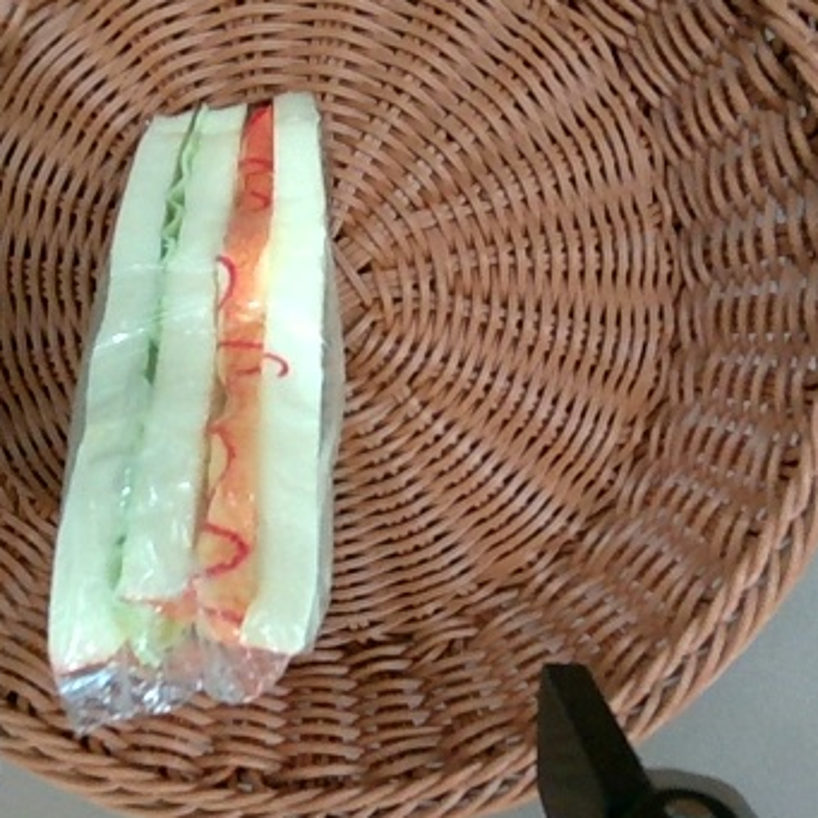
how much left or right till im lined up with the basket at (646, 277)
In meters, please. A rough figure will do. 0.10 m to the right
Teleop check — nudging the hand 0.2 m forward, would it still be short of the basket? no
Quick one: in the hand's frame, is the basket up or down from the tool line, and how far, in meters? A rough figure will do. 0.07 m up
